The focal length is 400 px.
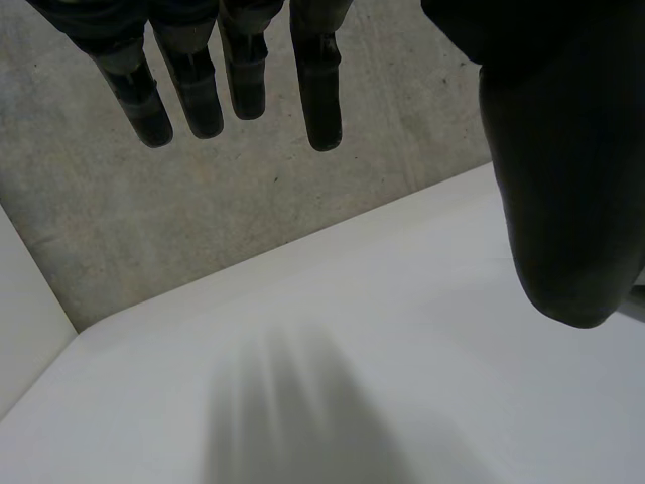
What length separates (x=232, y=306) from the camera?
469 mm

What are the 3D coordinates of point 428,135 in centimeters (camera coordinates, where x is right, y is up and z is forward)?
(17.1, 17.9, 64.2)

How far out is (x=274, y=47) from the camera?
0.56 meters

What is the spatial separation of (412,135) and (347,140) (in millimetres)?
110

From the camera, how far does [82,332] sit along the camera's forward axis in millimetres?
555

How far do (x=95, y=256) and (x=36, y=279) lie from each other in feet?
0.25

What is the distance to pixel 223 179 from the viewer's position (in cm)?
58.7

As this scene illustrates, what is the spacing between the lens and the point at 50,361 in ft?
1.59

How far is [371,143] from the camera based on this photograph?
0.62 metres

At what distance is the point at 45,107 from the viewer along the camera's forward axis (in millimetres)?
519

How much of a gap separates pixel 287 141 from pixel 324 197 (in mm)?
101

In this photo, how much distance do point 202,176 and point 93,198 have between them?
153 mm

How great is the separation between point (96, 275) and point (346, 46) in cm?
50.0

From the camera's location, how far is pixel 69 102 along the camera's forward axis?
52.3cm

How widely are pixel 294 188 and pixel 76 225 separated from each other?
0.32m

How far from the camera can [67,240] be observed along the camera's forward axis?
558 millimetres

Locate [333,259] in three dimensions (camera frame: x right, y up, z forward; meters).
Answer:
(0.012, -0.018, 0.504)

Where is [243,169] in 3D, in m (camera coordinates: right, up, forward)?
(-0.119, 0.113, 0.590)
